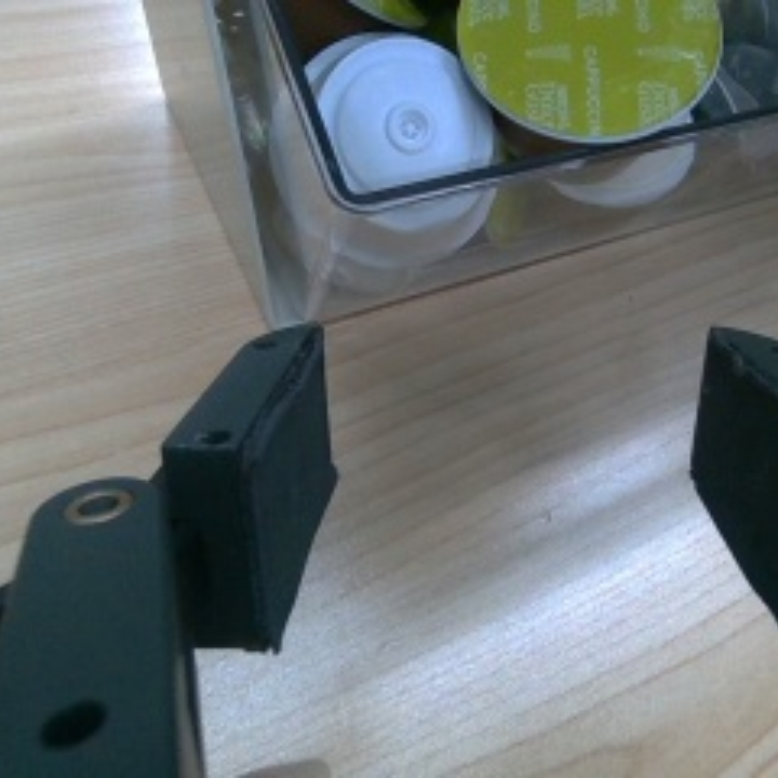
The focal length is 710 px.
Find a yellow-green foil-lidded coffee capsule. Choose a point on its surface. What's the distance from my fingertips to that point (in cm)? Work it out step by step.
Where the fingertips would meet: pixel (530, 436), depth ≈ 11.4 cm
Yellow-green foil-lidded coffee capsule: pixel (591, 69), depth ≈ 13.8 cm
Forward = object depth - fingertip depth = 13.8 - 11.4 = 2.4 cm
Right of the fingertips ≈ 1.4 cm
Down from the fingertips ≈ -7.0 cm
Straight-line distance = sqrt(forward^2 + right^2 + down^2) = sqrt(2.4^2 + 1.4^2 + (-7.0)^2) = 7.5 cm
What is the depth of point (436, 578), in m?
0.162
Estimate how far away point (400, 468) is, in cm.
17.8
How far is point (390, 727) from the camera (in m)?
0.142
